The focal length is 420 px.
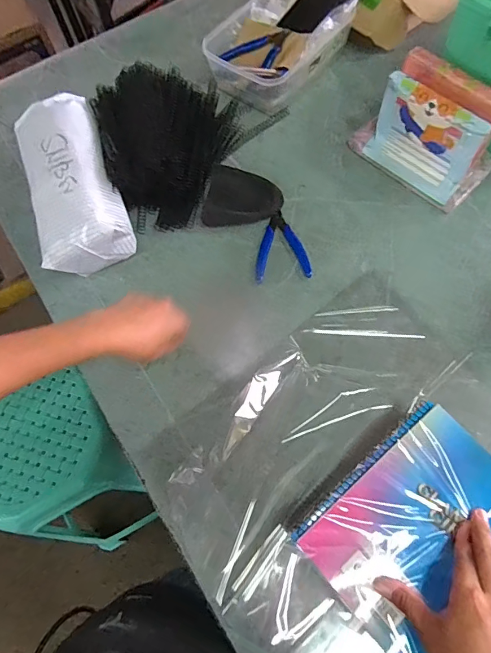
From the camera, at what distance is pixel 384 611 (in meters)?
0.362

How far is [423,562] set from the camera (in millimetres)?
375

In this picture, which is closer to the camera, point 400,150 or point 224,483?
point 224,483

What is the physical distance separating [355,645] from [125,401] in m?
0.359

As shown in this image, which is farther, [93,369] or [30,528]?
[30,528]

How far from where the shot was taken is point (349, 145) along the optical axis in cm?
65.1

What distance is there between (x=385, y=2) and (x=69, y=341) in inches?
29.31

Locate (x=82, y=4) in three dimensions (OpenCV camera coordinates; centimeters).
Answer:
(-62.3, -123.7, 165.6)

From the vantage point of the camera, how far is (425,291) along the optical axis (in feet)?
1.789

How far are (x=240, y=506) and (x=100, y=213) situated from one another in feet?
1.274

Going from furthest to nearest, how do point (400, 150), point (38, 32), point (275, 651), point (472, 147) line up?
point (38, 32) → point (400, 150) → point (472, 147) → point (275, 651)

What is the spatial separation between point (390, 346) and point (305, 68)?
1.541ft

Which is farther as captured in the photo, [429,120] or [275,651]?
[429,120]

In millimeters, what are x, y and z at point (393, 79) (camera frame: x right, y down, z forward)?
(194, -324, 544)

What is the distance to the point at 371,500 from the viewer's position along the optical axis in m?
0.404

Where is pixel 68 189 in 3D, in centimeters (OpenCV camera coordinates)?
(-22.4, -17.4, 54.5)

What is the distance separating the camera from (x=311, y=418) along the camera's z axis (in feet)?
1.599

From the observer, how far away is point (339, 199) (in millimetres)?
614

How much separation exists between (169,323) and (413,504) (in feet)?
0.999

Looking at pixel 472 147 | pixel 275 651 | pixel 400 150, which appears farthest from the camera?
pixel 400 150

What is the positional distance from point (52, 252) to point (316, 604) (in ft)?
1.635

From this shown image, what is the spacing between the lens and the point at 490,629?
30.0cm

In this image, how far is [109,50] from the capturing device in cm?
85.3
